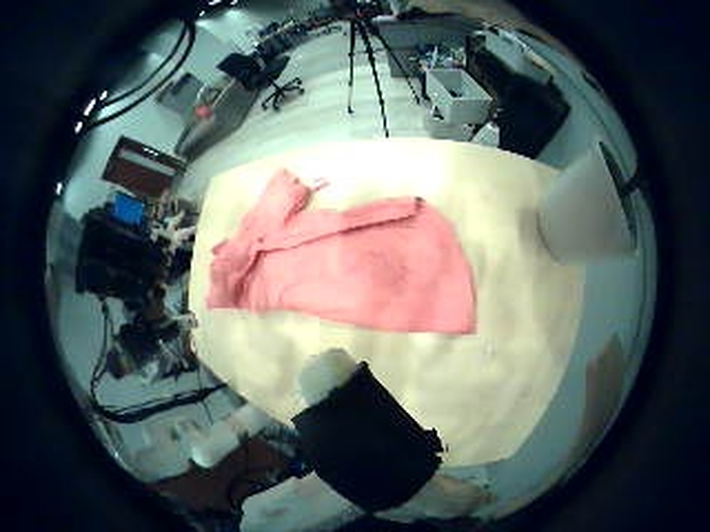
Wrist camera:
Estimate how far the point at column 300, row 156 lies from the point at column 447, row 158 in the physical scene. (Unit: mm) Reply in plain English.
The point at column 447, row 158 and the point at column 300, row 156 sit about 347 millimetres from each other.

How much distance separates the camera from the point at column 447, row 158, in mm? Reply in plain English.
The z-distance from the camera to the point at column 447, row 158 is 269 millimetres.

Relative to the camera, is the point at column 360, row 123 farther off than the point at column 320, row 315? Yes or no?
Yes.

How far off is the point at column 462, row 253 from whoever took this picture, in mm? Reply in plain English.
The range from the camera to the point at column 462, row 253 is 245 millimetres.

From the camera, how far is the point at column 300, row 156, in mm? Reply in plain English.
Along the camera's viewing axis, the point at column 300, row 156 is 382 millimetres out.

Check whether the distance from the camera to the point at column 296, row 213 exceeds 800 millimetres. Yes or no?
No.

